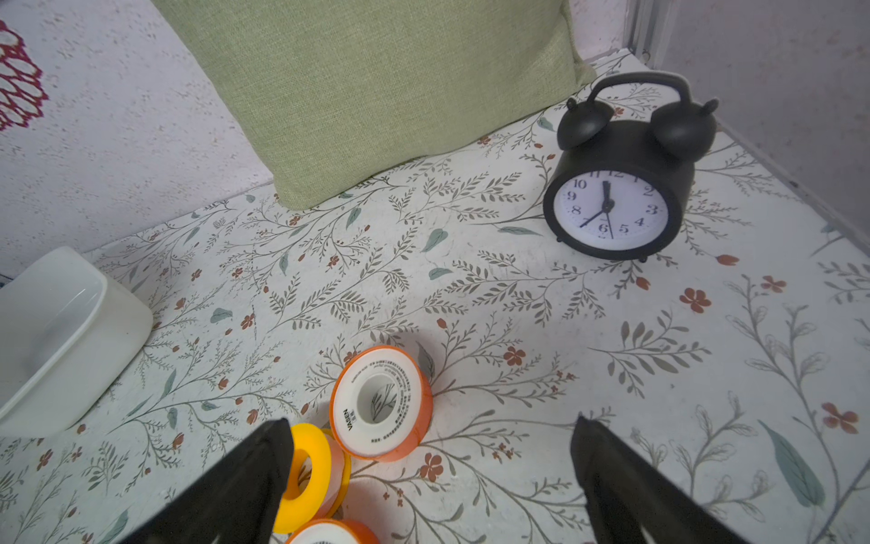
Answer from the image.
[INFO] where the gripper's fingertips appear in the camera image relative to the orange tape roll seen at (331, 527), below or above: above
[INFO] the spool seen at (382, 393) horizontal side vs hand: left
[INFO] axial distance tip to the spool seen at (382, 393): 11.4 cm
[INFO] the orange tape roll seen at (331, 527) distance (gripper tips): 14.5 cm
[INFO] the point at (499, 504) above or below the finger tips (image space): below
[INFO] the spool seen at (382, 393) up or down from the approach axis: down
